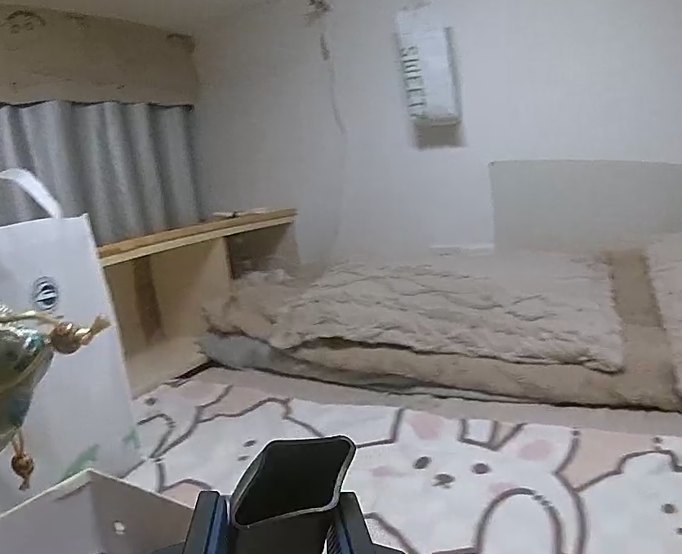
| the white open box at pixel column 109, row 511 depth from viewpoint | 17.6 inches |
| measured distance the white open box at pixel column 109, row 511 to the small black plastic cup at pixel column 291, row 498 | 18.2 inches |
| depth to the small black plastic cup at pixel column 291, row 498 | 3.8 inches |
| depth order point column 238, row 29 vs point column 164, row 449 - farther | point column 238, row 29 |
